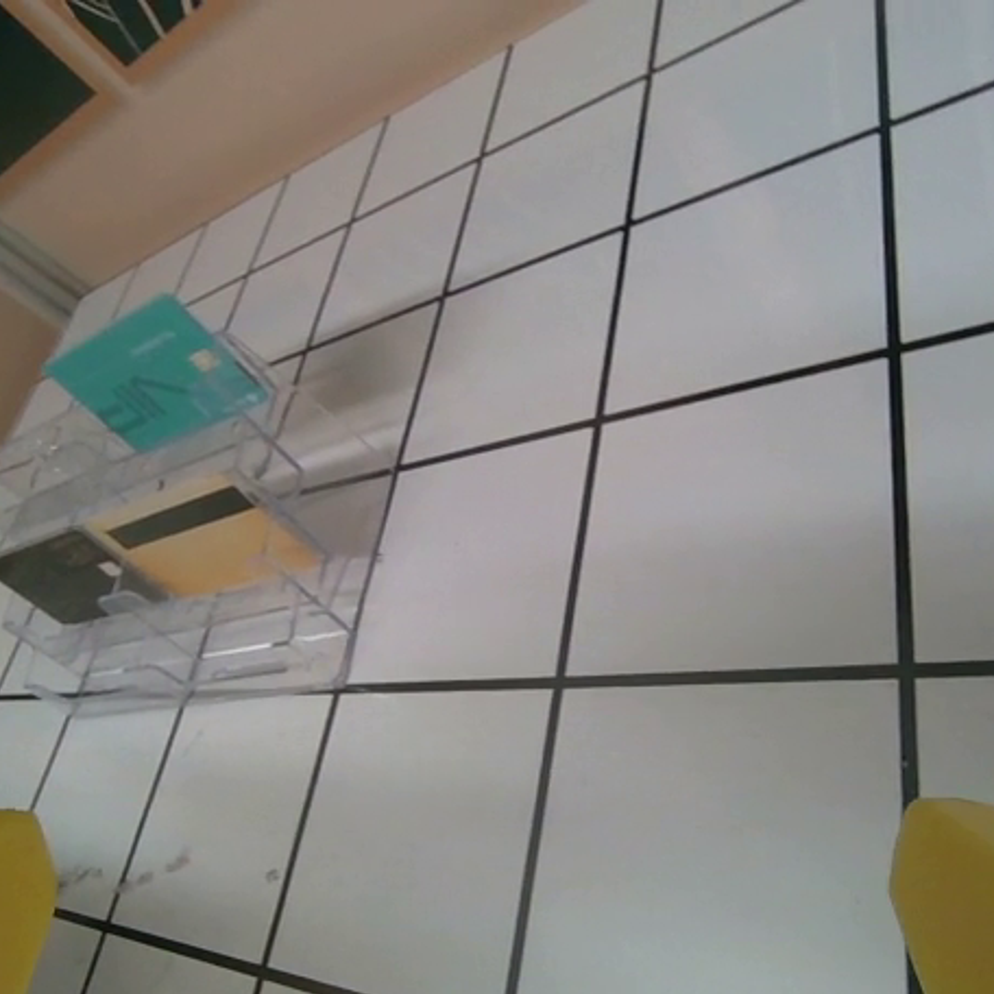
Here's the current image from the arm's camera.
Select the object farther from the gripper's fingertips: the black card at (49, 572) or the teal card at (158, 376).

the black card

For the black card at (49, 572), the stationary target, which direction must the tan card at (201, 546) be moved horizontally in the image?

left

Direction in the image for moving the tan card at (201, 546) to the teal card at (158, 376)? Answer up or down.

up

If the gripper were moved 0.55 m forward, would its fingertips pass beyond the tan card at (201, 546)? Write 1 for yes and 0 for no.

1

